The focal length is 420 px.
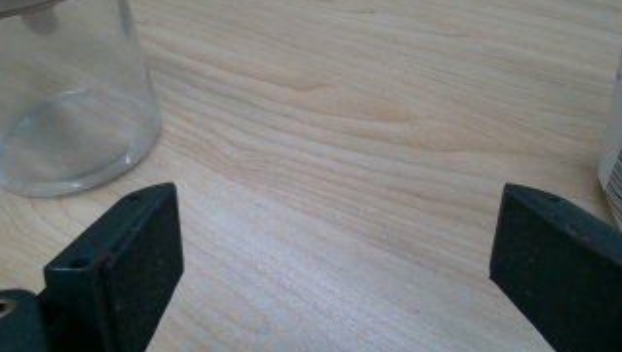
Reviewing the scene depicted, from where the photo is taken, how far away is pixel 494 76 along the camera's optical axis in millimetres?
240

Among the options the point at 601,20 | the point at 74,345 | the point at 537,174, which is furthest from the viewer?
the point at 601,20

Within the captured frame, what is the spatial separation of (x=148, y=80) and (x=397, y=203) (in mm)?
117

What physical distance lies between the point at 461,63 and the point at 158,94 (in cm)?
17.1

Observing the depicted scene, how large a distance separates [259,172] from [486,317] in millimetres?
103

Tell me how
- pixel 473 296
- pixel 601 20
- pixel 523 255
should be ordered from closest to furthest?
pixel 523 255 < pixel 473 296 < pixel 601 20

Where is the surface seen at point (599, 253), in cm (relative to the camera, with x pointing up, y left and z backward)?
(-1.3, -4.6, -6.8)

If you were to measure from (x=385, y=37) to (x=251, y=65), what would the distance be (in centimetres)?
8.8

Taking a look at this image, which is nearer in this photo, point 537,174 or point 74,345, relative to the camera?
point 74,345

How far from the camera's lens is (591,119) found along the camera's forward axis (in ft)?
0.70

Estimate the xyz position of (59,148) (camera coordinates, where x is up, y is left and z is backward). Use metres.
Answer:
(0.010, 0.093, -0.155)

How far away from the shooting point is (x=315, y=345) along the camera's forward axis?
0.424 ft

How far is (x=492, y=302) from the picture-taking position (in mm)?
142

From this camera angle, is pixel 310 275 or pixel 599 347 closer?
pixel 599 347

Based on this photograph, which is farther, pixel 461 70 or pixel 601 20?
pixel 601 20

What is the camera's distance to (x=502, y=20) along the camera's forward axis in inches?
11.35

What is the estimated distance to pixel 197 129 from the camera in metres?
0.20

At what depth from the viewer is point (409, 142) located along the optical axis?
0.20m

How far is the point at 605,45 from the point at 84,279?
1.031 feet

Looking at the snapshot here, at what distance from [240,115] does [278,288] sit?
0.322ft

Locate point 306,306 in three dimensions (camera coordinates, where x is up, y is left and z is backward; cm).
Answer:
(-4.3, 0.2, -13.9)

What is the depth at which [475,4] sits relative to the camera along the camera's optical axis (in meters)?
0.30

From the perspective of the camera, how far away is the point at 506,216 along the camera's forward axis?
9.3cm
